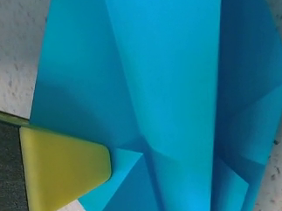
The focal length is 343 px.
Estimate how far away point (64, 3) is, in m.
0.138
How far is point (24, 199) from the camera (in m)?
0.119
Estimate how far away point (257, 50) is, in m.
0.133
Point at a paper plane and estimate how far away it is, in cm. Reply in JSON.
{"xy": [158, 74], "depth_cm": 12.7}
